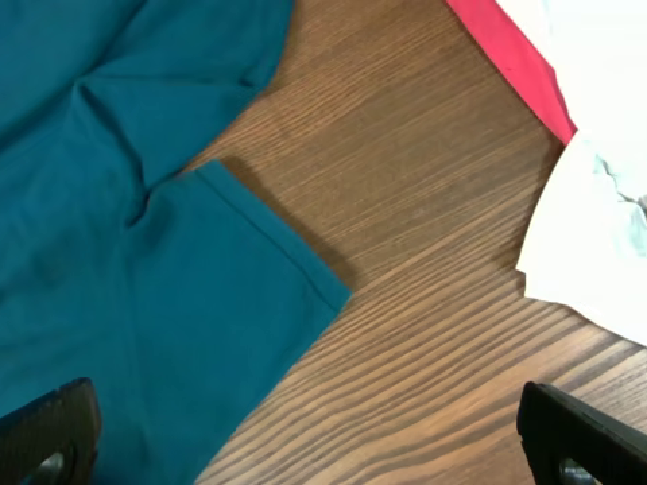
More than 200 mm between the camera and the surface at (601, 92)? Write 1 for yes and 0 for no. 1
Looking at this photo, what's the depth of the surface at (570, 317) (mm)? 319
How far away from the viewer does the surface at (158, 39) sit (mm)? 350
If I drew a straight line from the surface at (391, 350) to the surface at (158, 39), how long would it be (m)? 0.308
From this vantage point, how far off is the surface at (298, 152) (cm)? 33.9
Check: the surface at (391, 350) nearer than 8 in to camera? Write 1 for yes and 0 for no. 0
